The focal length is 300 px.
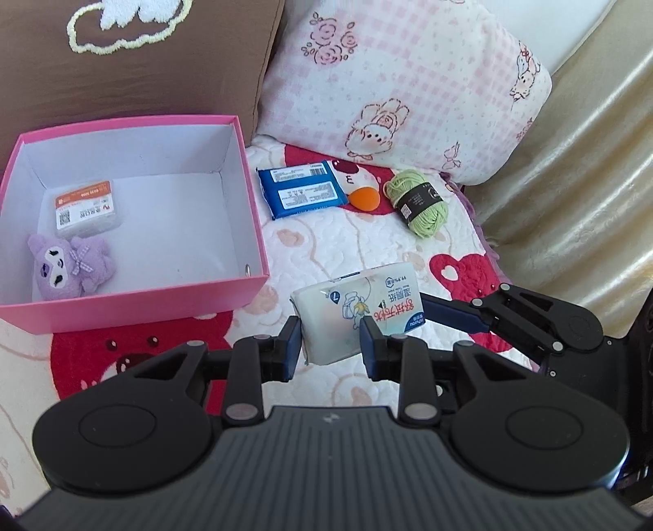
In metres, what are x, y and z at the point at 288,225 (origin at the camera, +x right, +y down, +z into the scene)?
(-0.056, -0.037, 0.425)

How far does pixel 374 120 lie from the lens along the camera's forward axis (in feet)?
1.57

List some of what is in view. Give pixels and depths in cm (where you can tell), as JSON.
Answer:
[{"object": "bed quilt", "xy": [327, 253], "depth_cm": 43.1}, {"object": "white wet-wipe pack", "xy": [358, 312]}, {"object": "pink box", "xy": [134, 304], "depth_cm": 22.5}, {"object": "orange sponge", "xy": [365, 198], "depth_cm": 48.2}, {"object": "blue wipe pack", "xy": [304, 193], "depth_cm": 44.4}, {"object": "small orange-labelled packet", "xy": [86, 208], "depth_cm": 27.2}]

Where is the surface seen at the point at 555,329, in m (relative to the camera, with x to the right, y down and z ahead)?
(0.142, 0.049, 0.148)

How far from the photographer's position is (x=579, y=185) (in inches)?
24.55

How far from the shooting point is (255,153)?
459 mm

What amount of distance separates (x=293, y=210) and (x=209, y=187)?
12.3cm

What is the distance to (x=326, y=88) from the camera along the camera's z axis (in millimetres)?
405

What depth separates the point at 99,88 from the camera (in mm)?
238

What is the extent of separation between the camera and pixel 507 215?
2.812 ft

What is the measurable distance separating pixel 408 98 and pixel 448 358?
0.48m

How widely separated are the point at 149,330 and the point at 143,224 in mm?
134

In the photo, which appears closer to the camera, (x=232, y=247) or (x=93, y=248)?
(x=93, y=248)

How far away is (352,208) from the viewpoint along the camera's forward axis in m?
0.49

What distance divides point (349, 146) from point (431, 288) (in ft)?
0.93

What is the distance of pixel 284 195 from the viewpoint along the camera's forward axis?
16.91 inches

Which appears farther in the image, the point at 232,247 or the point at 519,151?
the point at 519,151

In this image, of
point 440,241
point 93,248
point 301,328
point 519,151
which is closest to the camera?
point 301,328
